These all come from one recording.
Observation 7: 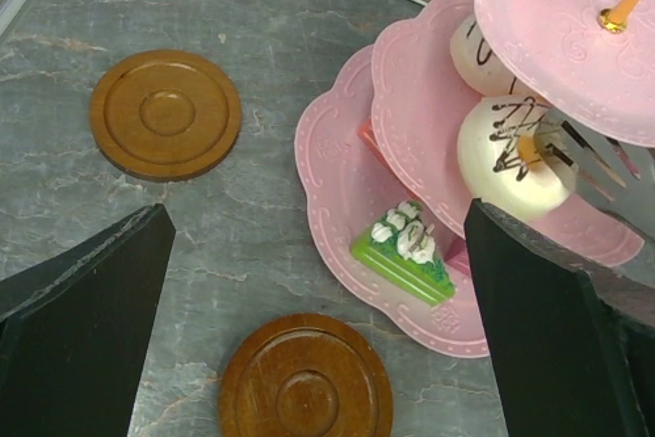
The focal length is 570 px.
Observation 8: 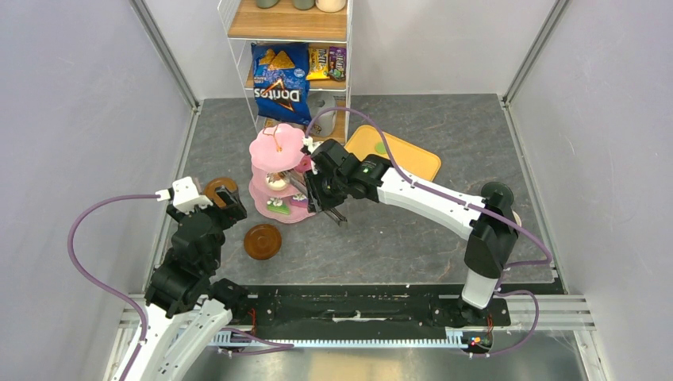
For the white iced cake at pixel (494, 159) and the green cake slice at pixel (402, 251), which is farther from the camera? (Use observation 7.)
the green cake slice

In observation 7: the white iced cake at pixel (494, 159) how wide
0.052 metres

